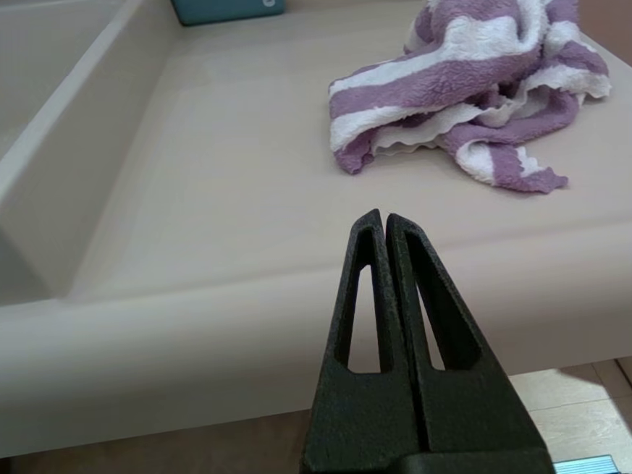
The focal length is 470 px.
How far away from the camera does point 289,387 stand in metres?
0.230

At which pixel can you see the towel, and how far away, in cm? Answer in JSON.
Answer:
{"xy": [468, 84], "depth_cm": 25.6}

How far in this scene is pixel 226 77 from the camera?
1.246 ft

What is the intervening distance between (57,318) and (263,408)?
106 millimetres

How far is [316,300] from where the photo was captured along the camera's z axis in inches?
8.32

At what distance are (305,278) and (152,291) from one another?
74 millimetres

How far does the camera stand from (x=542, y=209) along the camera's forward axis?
0.234m

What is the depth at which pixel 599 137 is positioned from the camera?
0.886ft

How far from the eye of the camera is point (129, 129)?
0.330 meters

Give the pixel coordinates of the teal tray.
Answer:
(227,1)

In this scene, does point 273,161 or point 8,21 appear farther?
point 8,21

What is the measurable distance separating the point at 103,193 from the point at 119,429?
133 millimetres

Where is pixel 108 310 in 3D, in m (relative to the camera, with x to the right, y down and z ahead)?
(-0.095, 0.034, 0.223)

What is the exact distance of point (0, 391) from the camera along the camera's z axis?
0.218m

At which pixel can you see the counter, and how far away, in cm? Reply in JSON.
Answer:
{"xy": [236, 163], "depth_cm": 29.5}

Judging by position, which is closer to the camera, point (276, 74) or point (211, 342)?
point (211, 342)

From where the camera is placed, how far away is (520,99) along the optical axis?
0.280 metres

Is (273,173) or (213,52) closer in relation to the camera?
(273,173)

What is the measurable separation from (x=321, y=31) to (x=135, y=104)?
18.0cm

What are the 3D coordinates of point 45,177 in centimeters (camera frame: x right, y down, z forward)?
(-13.3, -2.9, 24.1)
